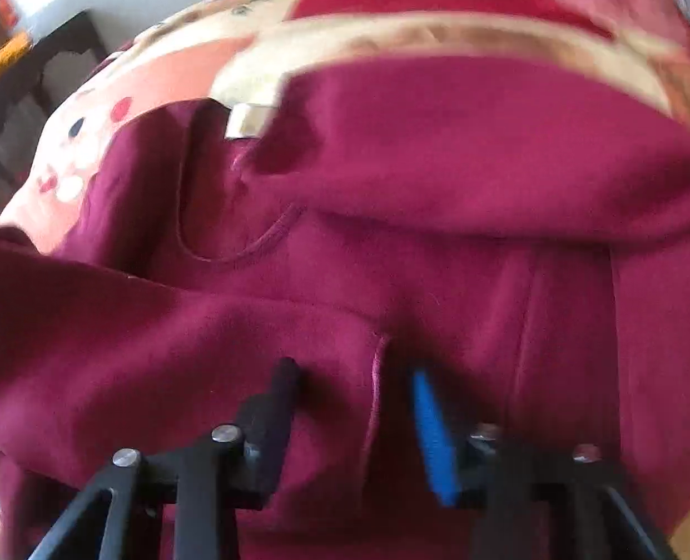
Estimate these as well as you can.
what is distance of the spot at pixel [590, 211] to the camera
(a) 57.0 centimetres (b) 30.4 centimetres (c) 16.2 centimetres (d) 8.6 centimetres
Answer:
d
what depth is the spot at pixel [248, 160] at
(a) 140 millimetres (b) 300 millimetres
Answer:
a
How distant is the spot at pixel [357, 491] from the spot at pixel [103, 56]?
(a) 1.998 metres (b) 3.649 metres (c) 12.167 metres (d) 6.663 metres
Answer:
a
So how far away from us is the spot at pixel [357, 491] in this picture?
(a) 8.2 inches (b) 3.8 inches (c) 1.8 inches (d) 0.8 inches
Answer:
b
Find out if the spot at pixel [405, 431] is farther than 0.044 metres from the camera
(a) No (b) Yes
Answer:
b
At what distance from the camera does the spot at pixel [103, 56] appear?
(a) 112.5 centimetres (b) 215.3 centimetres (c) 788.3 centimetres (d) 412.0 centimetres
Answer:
a
